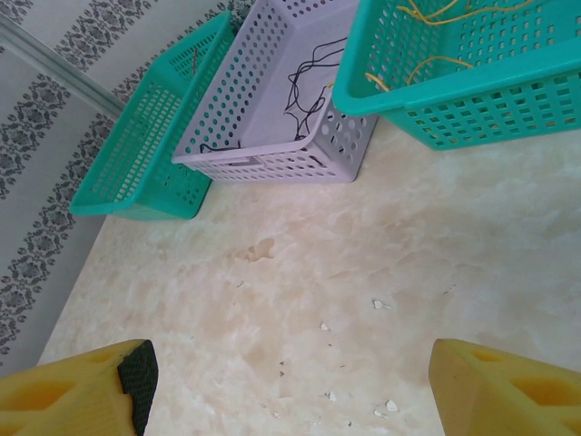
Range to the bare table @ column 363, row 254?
About 31.1 cm.

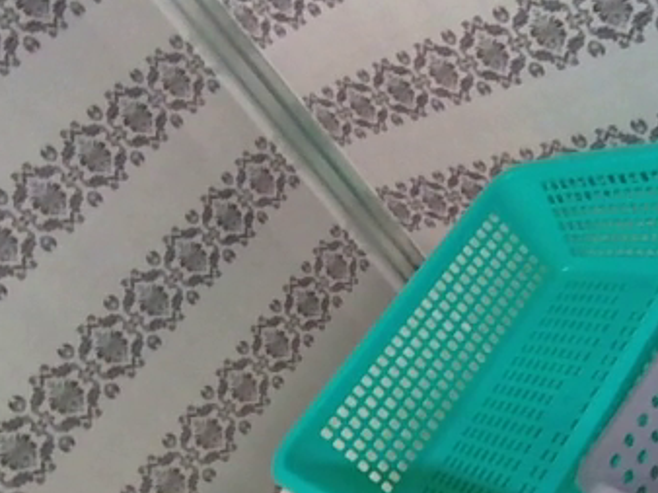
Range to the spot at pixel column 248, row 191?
About 83.5 cm.

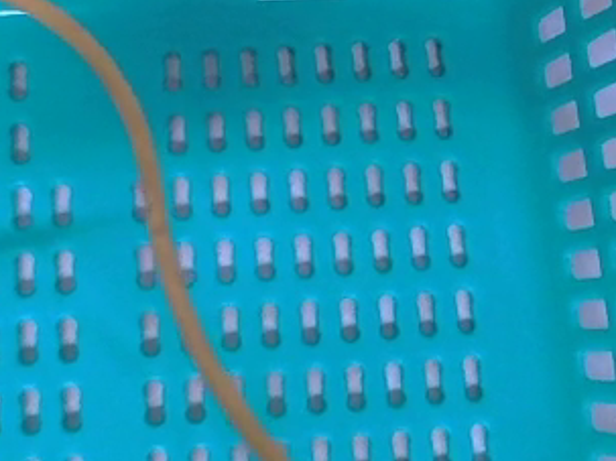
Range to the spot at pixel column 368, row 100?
About 19.1 cm.

